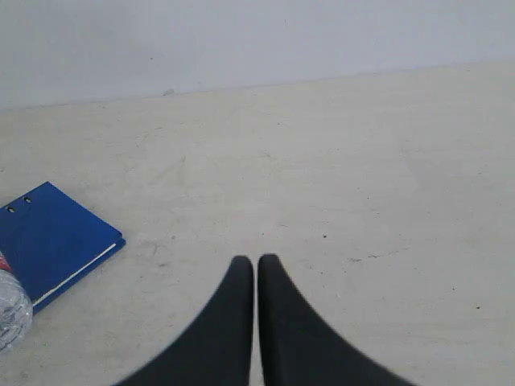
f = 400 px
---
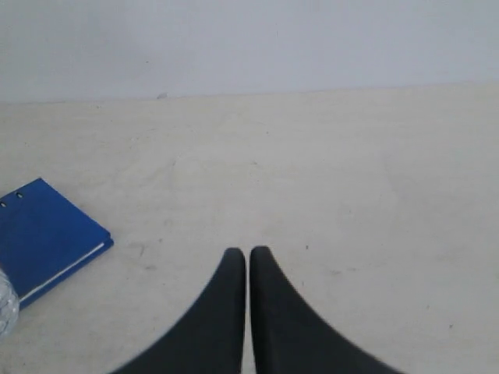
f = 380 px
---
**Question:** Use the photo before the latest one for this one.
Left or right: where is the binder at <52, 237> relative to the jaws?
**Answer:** left

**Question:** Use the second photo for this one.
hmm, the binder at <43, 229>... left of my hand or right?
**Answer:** left

